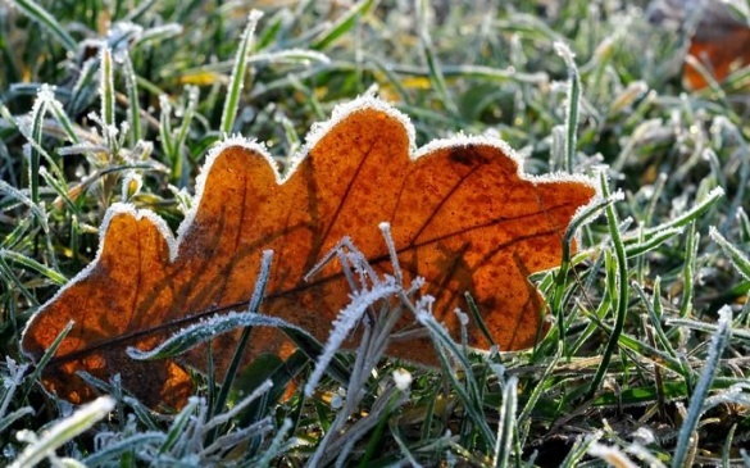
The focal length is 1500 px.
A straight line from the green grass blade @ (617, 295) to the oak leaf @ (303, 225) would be 5.5 cm long.
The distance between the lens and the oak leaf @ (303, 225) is 24.6 cm.
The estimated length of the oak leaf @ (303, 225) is 9.5 cm.
